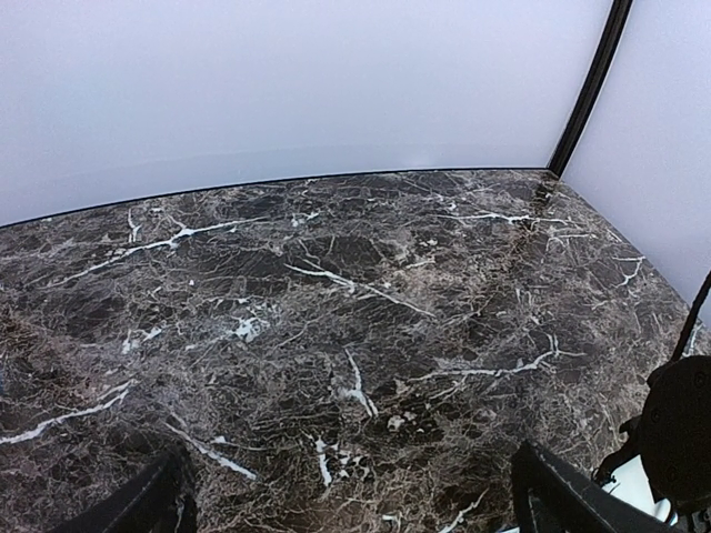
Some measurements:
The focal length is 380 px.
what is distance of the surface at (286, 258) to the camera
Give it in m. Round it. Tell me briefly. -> Along the camera's viewing axis, the surface at (286, 258) is 0.42 m out.
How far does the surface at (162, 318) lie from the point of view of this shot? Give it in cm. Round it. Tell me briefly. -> From the viewpoint of this photo, the surface at (162, 318) is 34 cm away.
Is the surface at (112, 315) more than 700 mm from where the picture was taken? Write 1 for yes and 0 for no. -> 0
